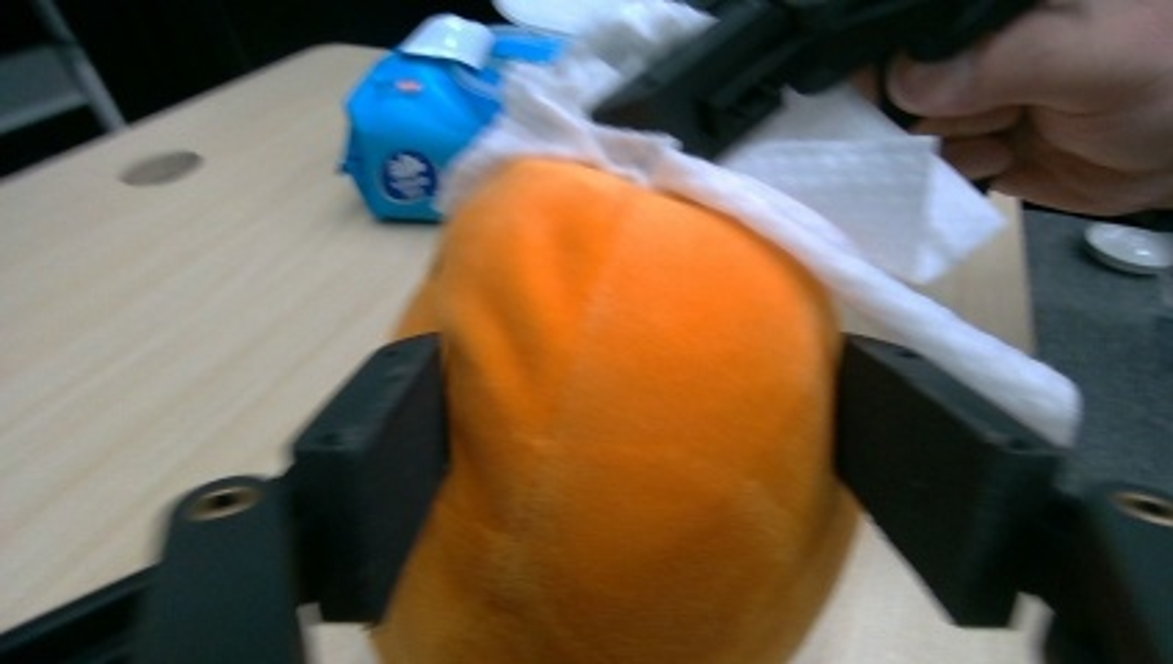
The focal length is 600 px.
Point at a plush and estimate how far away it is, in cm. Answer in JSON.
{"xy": [637, 535], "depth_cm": 9.1}
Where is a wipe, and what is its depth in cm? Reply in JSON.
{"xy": [930, 242], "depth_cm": 12.0}
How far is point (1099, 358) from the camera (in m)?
1.101
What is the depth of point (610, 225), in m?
0.106
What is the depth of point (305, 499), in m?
0.064
